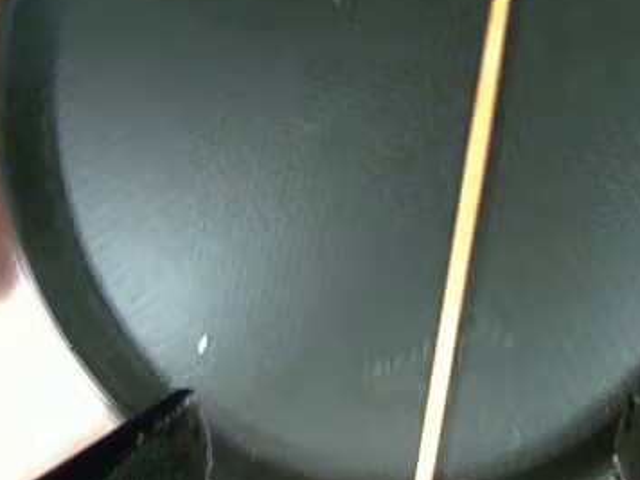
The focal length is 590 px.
In camera coordinates, pixel (123, 245) has a depth of 32.6 cm.
Of pixel (563, 385) and pixel (200, 320), nearest the camera position is pixel (563, 385).
The distance of pixel (270, 434) from pixel (123, 245) is about 12.4 cm.
